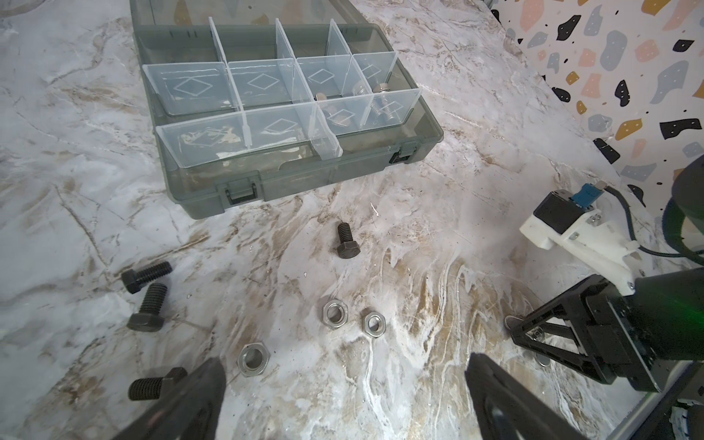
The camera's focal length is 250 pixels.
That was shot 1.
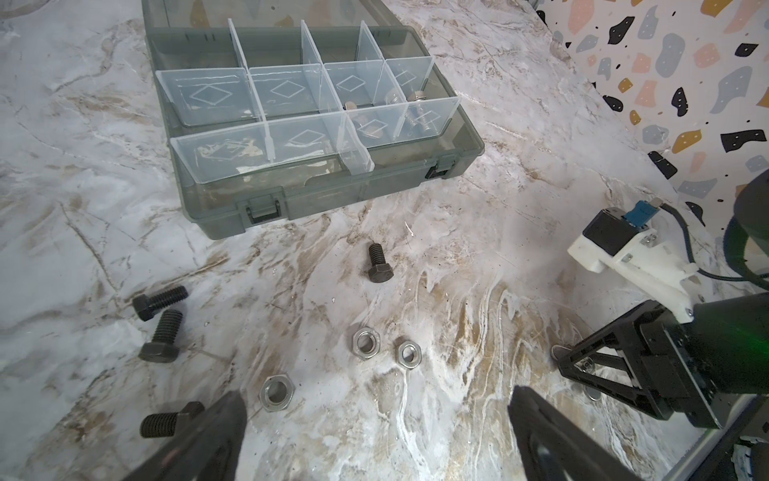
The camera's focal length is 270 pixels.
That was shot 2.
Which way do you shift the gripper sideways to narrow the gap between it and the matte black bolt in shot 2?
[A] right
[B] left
[B] left
